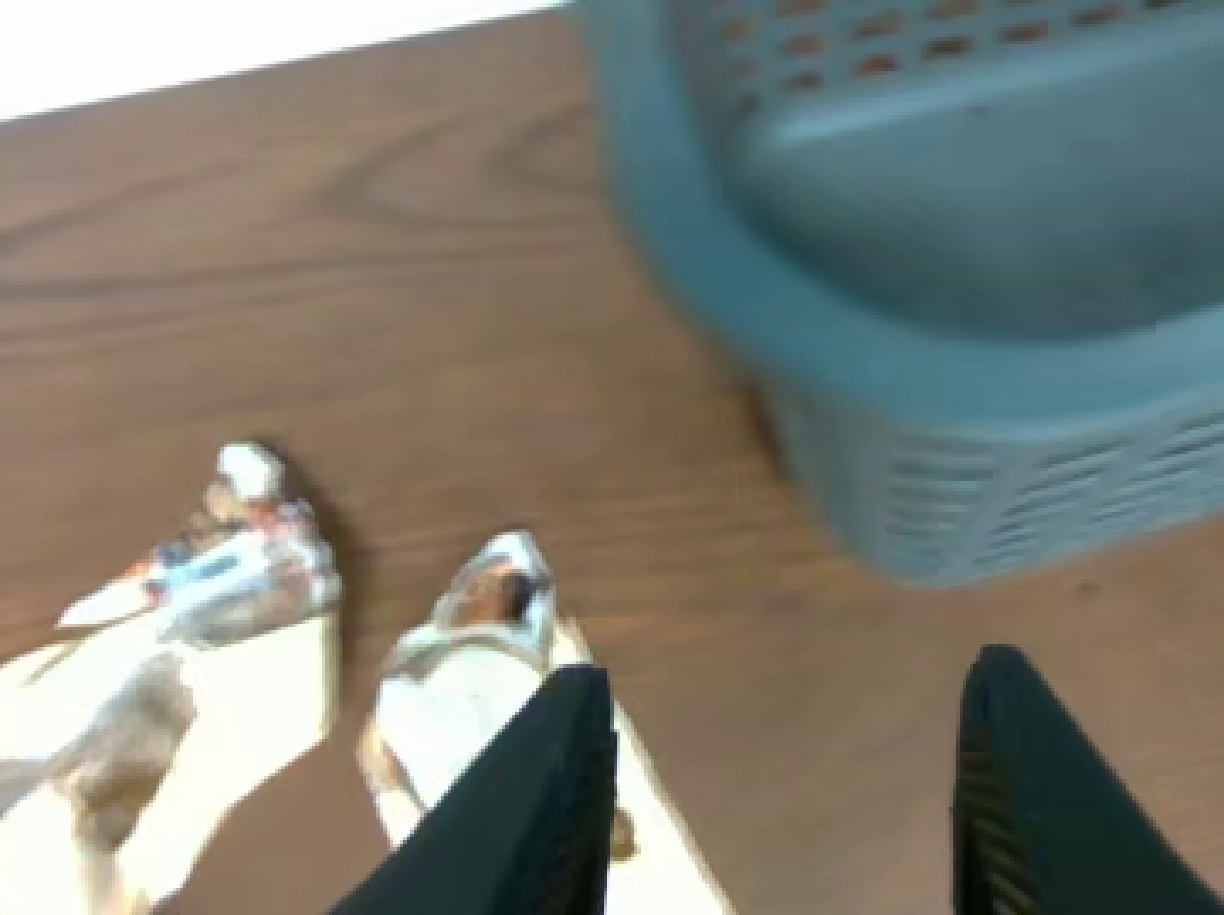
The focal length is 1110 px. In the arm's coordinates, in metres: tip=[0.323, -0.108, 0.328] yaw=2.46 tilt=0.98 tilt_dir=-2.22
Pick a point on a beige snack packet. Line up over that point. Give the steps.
Beige snack packet: pixel (32, 828)
Where the gripper would land: (766, 911)
Error right in the image ≈ -0.240 m
Error up in the image ≈ 0.019 m
Image right, in the arm's axes = (cos(yaw), sin(yaw)) = (cos(2.46), sin(2.46)) = (-0.777, 0.630)
Image up, in the arm's axes = (-sin(yaw), cos(yaw)) = (-0.630, -0.777)
Move = error right · image right + error up · image up = -0.240 · (-0.777, 0.630) + 0.019 · (-0.630, -0.777) = (0.175, -0.166) m
Goal = tip + move = (0.323, -0.108) + (0.175, -0.166) = (0.498, -0.274) m
Distance to move = √(0.175² + (-0.166)²) = 0.241 m
Lined up before moving (within 0.02 m)? 0.241 ≥ 0.02, so no
